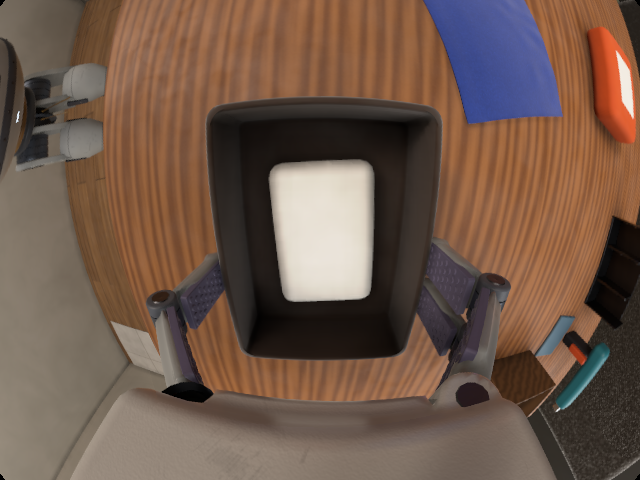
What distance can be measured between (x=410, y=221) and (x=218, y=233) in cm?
10.6

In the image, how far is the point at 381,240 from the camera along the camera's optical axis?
155 mm

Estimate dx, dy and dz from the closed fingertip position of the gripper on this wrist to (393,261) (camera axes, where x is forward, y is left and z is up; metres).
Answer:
(0.031, -0.049, 0.004)

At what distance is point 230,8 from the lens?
12.5cm

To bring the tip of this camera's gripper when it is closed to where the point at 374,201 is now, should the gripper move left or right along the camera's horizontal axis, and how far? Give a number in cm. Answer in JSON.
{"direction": "right", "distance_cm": 3.2}

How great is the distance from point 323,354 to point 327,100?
144mm

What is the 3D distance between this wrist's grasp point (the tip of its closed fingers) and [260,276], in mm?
58

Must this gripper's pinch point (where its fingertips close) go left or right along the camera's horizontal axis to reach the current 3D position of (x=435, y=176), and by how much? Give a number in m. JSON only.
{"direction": "right", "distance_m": 0.052}

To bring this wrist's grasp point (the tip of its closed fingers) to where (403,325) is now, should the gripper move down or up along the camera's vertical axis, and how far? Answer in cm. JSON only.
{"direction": "down", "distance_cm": 3.5}

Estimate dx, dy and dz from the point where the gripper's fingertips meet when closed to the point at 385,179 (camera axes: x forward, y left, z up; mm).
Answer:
(12, -38, 56)

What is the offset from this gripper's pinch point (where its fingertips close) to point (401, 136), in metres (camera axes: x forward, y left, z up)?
(0.002, -0.048, 0.082)

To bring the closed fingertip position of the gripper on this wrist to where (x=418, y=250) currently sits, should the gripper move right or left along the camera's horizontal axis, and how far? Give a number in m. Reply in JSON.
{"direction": "right", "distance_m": 0.051}

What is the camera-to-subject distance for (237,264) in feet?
0.443

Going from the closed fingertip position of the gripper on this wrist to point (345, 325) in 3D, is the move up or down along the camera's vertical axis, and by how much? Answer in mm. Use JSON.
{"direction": "down", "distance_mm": 45}

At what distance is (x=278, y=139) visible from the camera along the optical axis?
13.3 cm

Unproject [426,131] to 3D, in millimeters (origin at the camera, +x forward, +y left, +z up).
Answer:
(103, -53, 54)

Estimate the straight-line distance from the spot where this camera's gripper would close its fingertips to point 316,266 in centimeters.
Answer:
1.4

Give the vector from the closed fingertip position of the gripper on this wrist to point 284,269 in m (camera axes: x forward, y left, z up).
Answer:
(0.015, 0.024, 0.001)

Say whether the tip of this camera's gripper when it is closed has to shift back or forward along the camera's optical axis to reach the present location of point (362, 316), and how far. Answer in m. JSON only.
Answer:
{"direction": "forward", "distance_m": 0.048}

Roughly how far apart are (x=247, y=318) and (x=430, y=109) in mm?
161
